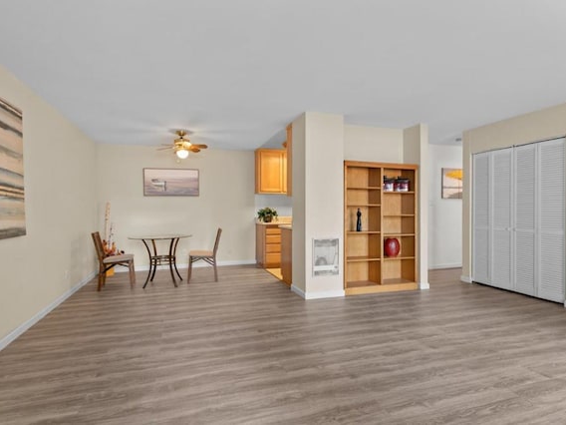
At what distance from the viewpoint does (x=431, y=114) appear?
182 inches

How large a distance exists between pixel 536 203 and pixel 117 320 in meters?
5.64

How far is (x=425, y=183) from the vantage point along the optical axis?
16.7 feet

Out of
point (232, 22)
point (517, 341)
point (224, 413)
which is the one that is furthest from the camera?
point (517, 341)

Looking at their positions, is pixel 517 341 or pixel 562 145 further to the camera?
pixel 562 145

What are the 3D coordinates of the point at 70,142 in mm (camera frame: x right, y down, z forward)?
(-3169, -1046, 4625)

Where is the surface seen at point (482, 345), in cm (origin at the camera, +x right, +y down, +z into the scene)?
(180, 120, 296)

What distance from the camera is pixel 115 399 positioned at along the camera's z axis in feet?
6.67

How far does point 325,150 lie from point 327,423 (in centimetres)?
337

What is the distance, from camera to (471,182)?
18.1ft

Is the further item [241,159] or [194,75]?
[241,159]

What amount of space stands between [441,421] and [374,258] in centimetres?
319

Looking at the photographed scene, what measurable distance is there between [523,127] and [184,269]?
20.5 feet

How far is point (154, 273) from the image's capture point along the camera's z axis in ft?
19.6

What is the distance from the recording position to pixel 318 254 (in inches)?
177

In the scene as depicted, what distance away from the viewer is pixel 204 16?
2211 millimetres

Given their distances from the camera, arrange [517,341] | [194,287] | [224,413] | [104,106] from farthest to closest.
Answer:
[194,287]
[104,106]
[517,341]
[224,413]

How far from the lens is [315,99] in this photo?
12.8ft

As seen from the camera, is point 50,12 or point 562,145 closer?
point 50,12

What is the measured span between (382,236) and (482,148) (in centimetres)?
229

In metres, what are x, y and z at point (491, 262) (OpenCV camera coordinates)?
(3.32, 0.80, 5.24)

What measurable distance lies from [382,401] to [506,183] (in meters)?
4.32

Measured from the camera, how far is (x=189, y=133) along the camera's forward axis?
548 cm
